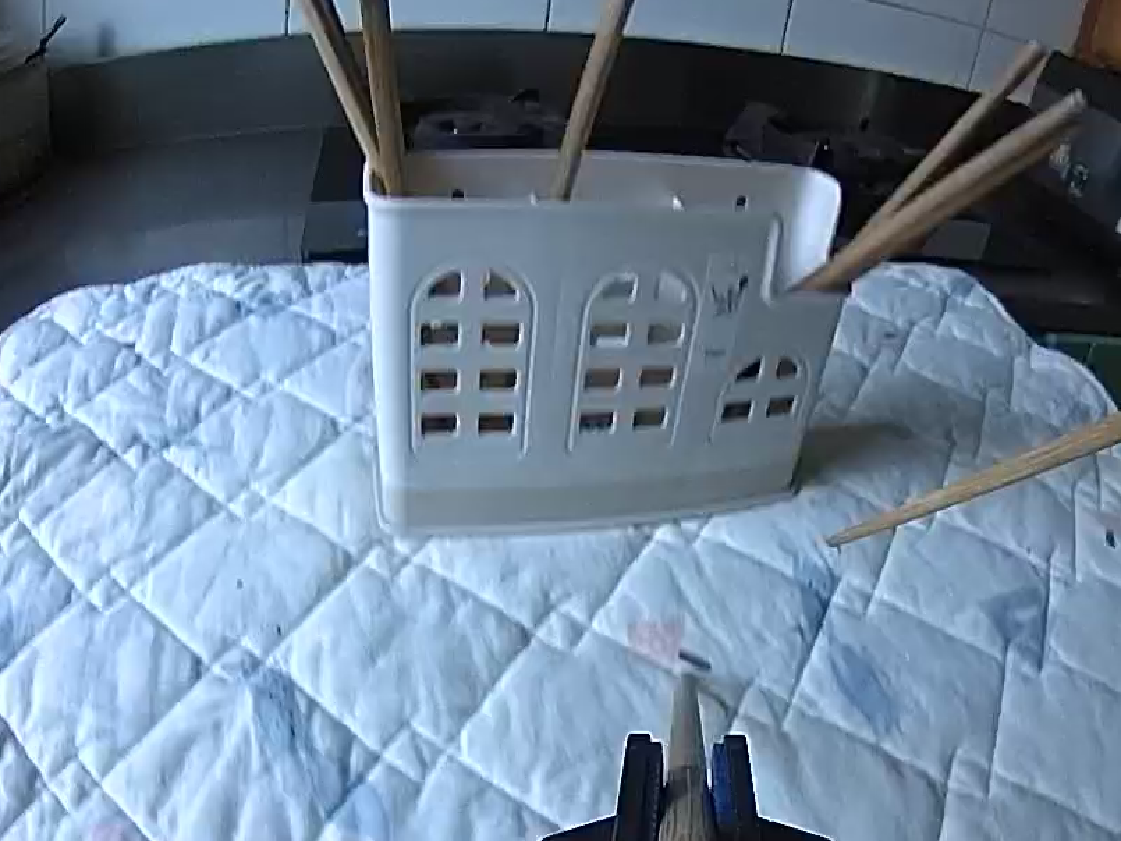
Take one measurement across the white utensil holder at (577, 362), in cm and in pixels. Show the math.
Actual size ≈ 15.6 cm
Edge pixels: (601, 153), (616, 523)
Apparent size = √((616 − 601)² + (523 − 153)²) = 370 px
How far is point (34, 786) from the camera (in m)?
0.22
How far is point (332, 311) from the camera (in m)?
0.48
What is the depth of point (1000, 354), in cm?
57.9
